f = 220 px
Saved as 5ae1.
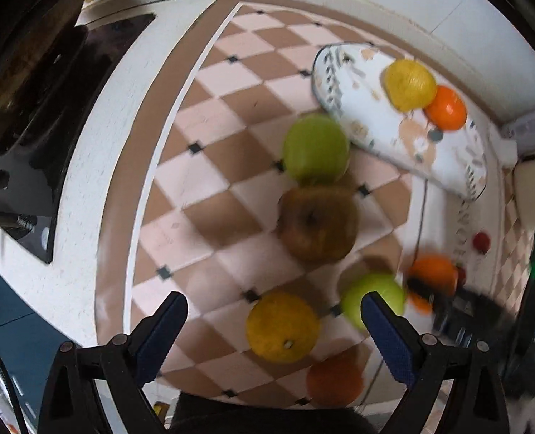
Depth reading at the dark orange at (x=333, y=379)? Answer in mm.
~142 millimetres.
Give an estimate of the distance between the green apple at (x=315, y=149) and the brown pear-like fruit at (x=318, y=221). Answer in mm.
~53 millimetres.
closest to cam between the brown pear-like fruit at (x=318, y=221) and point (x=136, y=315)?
The brown pear-like fruit at (x=318, y=221).
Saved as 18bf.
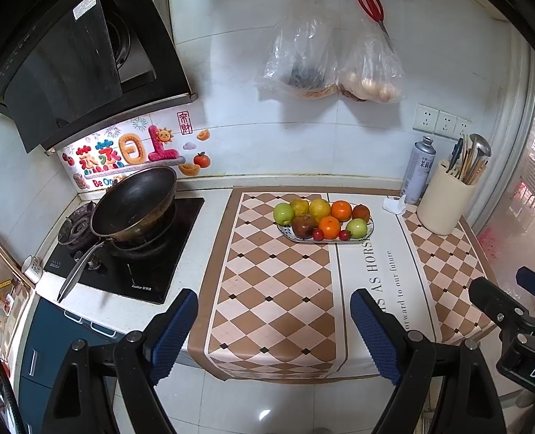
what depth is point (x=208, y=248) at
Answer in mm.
~578 millimetres.
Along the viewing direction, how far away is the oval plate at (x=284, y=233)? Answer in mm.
~559 millimetres.
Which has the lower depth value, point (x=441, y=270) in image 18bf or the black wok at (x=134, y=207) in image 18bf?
Point (x=441, y=270) in image 18bf.
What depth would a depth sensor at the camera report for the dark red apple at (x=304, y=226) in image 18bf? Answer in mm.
~535 millimetres.
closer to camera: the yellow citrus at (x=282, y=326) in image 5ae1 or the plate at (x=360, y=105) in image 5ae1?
The yellow citrus.
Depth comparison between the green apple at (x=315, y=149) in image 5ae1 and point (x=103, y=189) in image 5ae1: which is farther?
Point (x=103, y=189) in image 5ae1.
